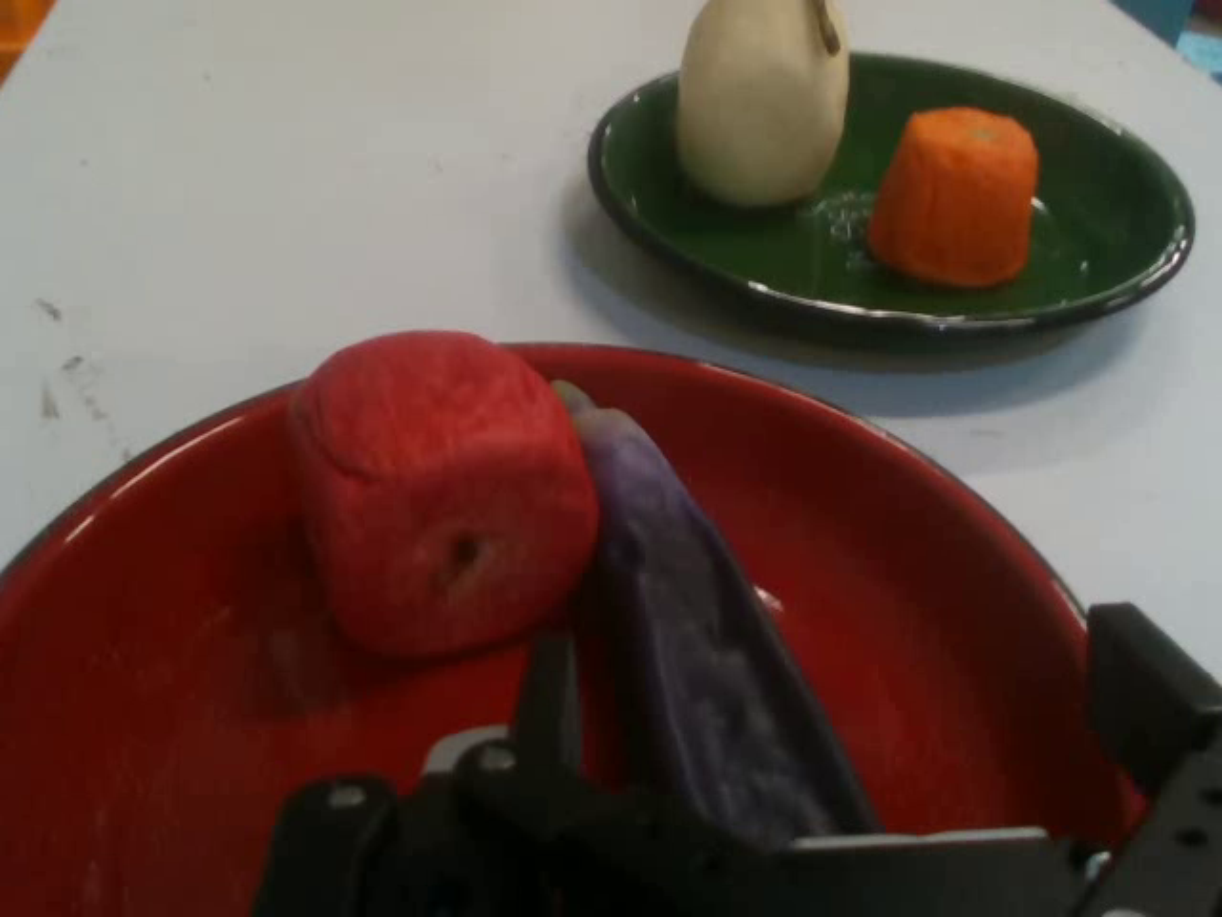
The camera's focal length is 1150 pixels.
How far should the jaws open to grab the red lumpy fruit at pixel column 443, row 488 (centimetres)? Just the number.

6.4

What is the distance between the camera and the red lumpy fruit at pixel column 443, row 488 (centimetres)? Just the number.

25.1

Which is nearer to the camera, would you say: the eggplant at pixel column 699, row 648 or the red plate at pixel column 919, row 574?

eggplant

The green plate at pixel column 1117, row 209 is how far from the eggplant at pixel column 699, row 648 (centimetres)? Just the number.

29.7

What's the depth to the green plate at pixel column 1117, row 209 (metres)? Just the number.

0.446

